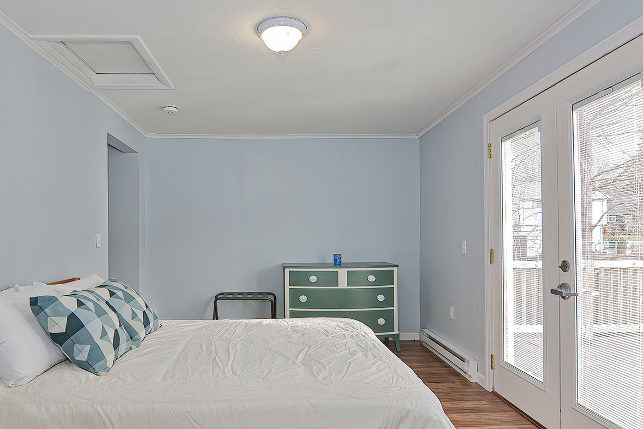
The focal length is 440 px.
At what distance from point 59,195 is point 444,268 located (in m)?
3.59

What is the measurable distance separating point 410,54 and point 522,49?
2.31 ft

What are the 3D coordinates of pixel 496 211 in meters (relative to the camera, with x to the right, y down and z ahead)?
(1.32, -0.02, 3.51)

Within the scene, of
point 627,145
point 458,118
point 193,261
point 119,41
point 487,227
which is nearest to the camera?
point 627,145

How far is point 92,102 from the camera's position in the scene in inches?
135

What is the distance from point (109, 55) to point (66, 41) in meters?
0.36

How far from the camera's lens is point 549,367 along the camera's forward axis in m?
2.78

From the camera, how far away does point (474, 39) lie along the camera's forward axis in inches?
113

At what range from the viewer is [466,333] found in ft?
13.3

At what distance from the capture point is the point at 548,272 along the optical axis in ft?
9.23

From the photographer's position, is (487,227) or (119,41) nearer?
(119,41)

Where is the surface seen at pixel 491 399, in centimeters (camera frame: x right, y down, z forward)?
(126, 138, 336)

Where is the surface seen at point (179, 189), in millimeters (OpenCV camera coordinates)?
(-1699, -299, 5074)

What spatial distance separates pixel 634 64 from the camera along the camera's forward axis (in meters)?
2.19

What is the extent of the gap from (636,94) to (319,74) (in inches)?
75.9

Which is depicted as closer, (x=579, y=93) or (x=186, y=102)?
(x=579, y=93)

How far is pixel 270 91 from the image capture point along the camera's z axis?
12.1 feet

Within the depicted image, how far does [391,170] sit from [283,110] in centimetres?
172

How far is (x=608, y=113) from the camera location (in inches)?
92.6

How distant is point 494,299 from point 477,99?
64.8 inches

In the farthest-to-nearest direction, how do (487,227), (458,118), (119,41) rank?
(458,118), (487,227), (119,41)

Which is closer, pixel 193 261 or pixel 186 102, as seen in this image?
pixel 186 102

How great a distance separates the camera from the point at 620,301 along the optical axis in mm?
2241
